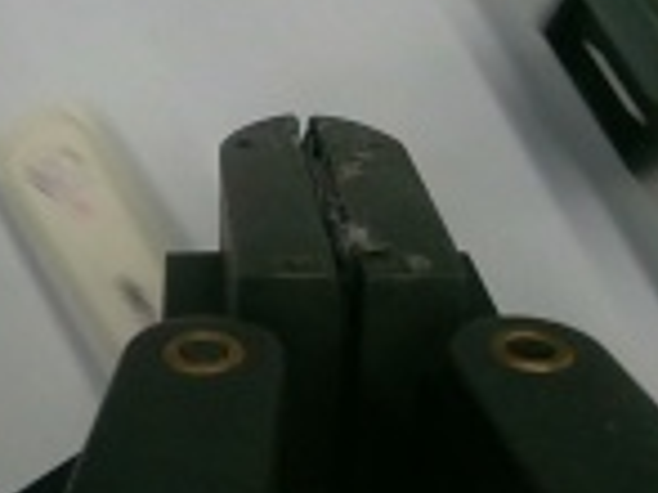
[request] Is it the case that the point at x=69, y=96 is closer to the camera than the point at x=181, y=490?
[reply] No.
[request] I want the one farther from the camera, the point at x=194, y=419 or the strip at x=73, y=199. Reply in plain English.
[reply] Between the point at x=194, y=419 and the strip at x=73, y=199, the more distant from the lens is the strip at x=73, y=199.
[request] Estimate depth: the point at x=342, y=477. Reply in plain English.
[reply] The point at x=342, y=477 is at a depth of 3.4 in.
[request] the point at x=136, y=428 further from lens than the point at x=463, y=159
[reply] No.
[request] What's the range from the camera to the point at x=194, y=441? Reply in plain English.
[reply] The depth at the point at x=194, y=441 is 2.5 in.
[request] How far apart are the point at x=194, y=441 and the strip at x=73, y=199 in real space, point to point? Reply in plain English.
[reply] The segment joining the point at x=194, y=441 and the strip at x=73, y=199 has a length of 2.9 in.
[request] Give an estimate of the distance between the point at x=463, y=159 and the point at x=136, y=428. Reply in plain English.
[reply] The distance of the point at x=463, y=159 from the point at x=136, y=428 is about 3.3 in.
